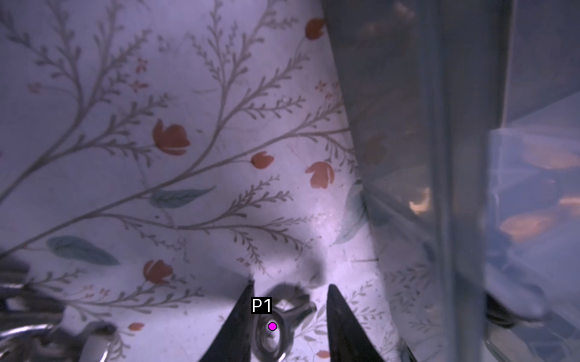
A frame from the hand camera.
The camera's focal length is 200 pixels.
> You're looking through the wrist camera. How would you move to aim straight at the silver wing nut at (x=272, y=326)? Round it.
0.01 m to the left and 0.02 m down
